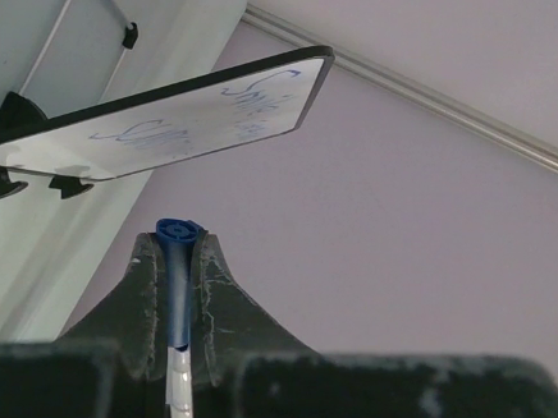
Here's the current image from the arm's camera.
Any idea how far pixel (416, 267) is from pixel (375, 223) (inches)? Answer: 3.9 in.
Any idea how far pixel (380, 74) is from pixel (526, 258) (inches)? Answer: 15.5 in.
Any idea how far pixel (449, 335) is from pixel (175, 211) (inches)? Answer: 19.3 in.
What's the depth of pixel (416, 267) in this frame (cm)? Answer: 97.6 cm.
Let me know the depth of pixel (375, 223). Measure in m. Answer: 0.985 m.
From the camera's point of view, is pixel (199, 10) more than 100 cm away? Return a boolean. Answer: False
